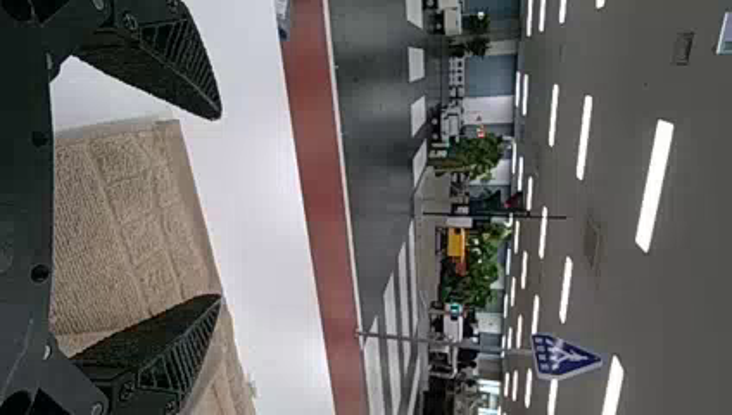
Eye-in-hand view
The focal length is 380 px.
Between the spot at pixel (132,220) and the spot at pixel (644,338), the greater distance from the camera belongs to the spot at pixel (644,338).
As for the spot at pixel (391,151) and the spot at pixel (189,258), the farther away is the spot at pixel (391,151).
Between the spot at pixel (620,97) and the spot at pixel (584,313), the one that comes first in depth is the spot at pixel (620,97).
